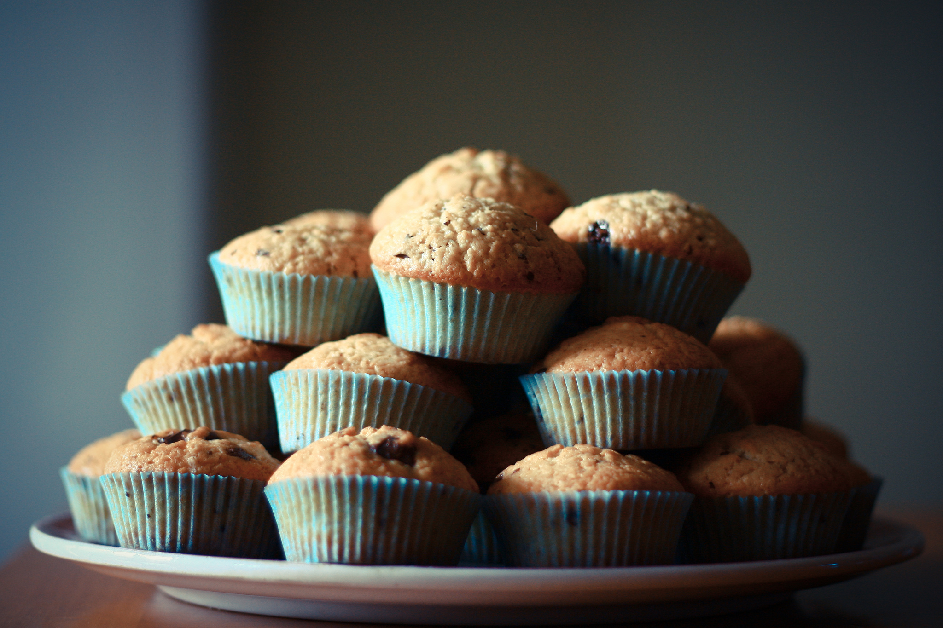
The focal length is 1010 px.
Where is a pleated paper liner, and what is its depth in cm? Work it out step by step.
Pixel: (372, 519)
Opposite edges: (274, 513), (470, 524)
Span in the image = sqrt((470 - 274)^2 + (524 - 513)^2) = 196 px
Real span: about 5.8 cm
Distance from the camera = focal length * real span / span in the image = 1010 * 5.8 / 196 = 29.9 cm
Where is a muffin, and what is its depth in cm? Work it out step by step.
Pixel: (474, 280)
Opposite edges: (374, 267), (575, 292)
Span in the image = sqrt((575 - 374)^2 + (292 - 267)^2) = 203 px
Real span: about 7.1 cm
Distance from the camera = focal length * real span / span in the image = 1010 * 7.1 / 203 = 35.3 cm
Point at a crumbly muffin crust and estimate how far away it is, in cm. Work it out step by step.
Pixel: (477, 249)
Opposite edges: (377, 235), (581, 262)
Span in the image = sqrt((581 - 377)^2 + (262 - 235)^2) = 206 px
Real span: about 7.1 cm
Distance from the camera = focal length * real span / span in the image = 1010 * 7.1 / 206 = 34.8 cm
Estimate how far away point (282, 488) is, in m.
0.308
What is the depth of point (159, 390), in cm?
38.5
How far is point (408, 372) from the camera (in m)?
0.355
